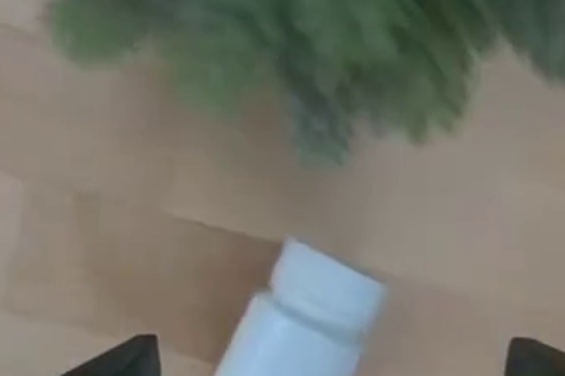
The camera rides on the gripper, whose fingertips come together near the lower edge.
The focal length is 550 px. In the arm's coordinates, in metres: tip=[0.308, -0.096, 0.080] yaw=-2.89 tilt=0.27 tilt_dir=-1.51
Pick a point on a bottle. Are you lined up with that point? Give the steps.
Bottle: pixel (290, 359)
Where the gripper would land: (305, 309)
Error right in the image ≈ -0.004 m
Error up in the image ≈ -0.015 m
Image right, in the arm's axes = (cos(yaw), sin(yaw)) = (cos(-2.89), sin(-2.89)) = (-0.969, -0.249)
Image up, in the arm's axes = (-sin(yaw), cos(yaw)) = (0.249, -0.969)
Move = error right × image right + error up × image up = -0.004 × (-0.969, -0.249) + (-0.015) × (0.249, -0.969) = (0.000, 0.016) m
Target = tip + move = (0.308, -0.096) + (0.000, 0.016) = (0.308, -0.080) m
Length of the move = √(0.000² + 0.016²) = 0.016 m
Lined up (within 0.02 m)? 0.016 < 0.02, so yes
